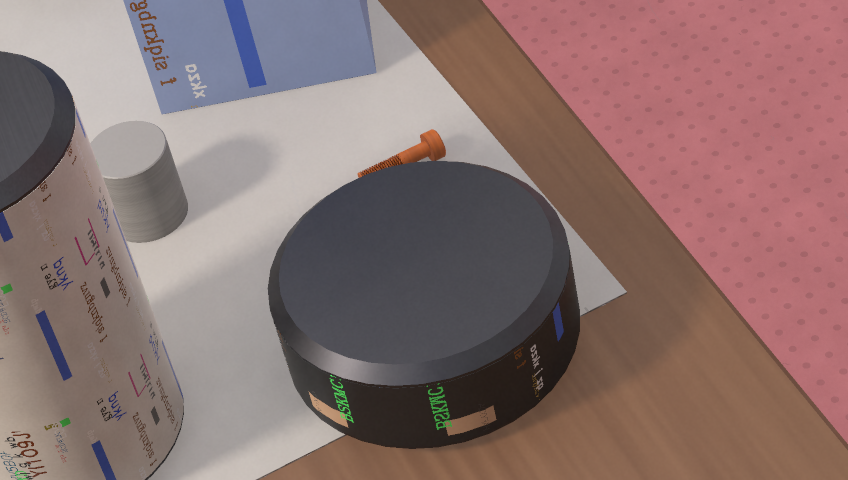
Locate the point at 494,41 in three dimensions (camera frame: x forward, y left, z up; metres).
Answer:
(0.725, -0.023, 0.065)

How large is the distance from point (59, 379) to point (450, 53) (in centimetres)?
20.8

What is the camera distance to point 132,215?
0.676m

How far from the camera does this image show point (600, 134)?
1.811 m

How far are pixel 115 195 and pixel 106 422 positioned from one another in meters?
0.102

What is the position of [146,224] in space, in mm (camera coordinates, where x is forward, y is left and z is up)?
(679, 85, 5)

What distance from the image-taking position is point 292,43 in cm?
70.9

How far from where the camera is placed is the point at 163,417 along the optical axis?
61.1 centimetres

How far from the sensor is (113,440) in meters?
0.596

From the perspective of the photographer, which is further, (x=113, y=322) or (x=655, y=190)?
(x=655, y=190)

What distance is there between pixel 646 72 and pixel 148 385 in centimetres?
129.3

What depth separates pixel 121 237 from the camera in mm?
582

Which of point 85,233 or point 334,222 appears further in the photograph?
point 334,222

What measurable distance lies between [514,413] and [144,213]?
0.467 feet

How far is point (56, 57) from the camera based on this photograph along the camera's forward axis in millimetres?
756

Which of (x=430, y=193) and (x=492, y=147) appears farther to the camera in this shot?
(x=492, y=147)

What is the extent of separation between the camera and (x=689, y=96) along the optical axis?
5.988 feet

